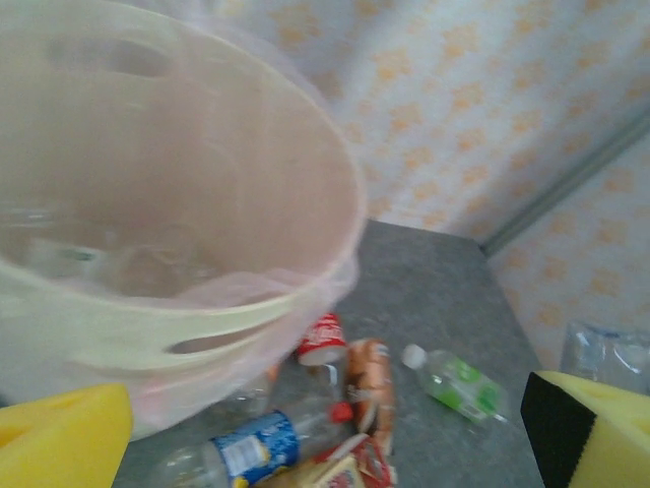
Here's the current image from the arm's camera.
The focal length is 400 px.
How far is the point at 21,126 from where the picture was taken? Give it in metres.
Roughly 0.294 metres.

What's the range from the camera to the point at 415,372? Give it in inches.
Around 23.3 inches.

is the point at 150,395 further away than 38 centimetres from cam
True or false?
false

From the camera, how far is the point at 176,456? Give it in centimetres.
About 36.2 centimetres from the camera.

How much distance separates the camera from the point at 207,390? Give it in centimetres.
I'd estimate 22.3 centimetres.

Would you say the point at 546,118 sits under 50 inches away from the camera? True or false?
true

